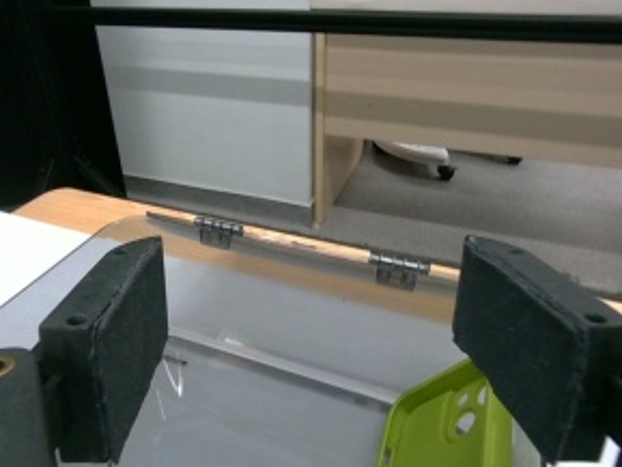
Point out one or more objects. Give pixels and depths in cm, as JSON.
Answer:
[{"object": "green phone case", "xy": [446, 442], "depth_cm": 21.8}]

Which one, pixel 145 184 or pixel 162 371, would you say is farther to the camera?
pixel 145 184

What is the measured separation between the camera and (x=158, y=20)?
105.1cm

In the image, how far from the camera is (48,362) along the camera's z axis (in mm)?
64

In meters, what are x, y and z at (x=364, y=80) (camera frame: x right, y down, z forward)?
(0.146, -0.422, 1.310)

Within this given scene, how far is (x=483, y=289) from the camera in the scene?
93 mm

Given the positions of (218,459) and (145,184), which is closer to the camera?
(218,459)

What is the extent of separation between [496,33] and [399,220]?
2.715 ft

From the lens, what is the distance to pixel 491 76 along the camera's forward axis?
1.21 metres

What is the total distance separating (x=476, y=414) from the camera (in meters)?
0.22

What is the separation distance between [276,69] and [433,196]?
2.554 feet

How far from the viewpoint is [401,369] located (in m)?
0.30

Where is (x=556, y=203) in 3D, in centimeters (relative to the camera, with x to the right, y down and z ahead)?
(87.2, -10.8, 174.2)

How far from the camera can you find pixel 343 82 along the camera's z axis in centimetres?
132.9

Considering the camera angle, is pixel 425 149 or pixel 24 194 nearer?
pixel 24 194

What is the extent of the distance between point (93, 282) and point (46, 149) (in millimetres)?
1532

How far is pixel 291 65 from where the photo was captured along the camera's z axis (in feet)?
4.34
